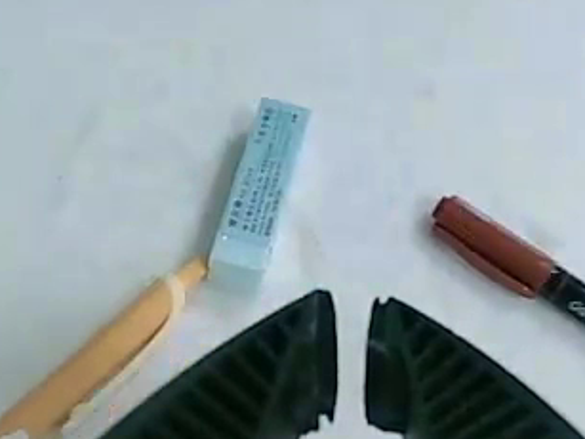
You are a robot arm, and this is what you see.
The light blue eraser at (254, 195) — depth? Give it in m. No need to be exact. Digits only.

0.26

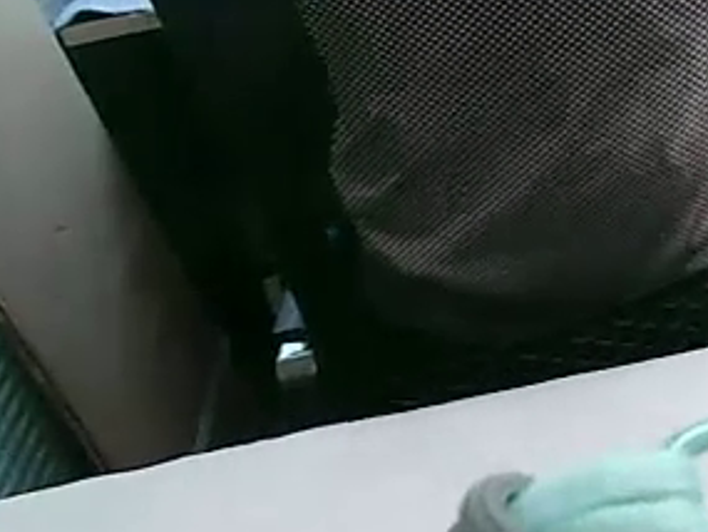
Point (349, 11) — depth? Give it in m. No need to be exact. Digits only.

0.67

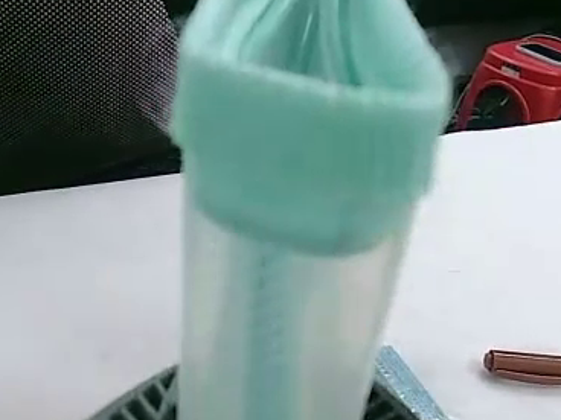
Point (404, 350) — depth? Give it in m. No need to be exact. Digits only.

0.33

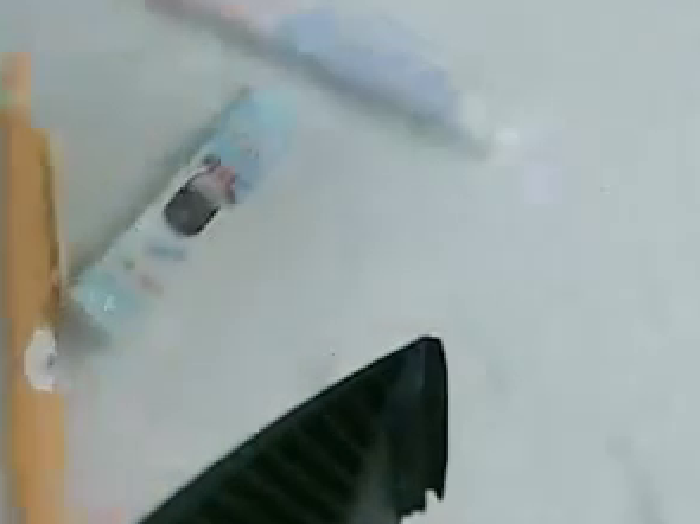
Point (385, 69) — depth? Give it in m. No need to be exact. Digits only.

0.25

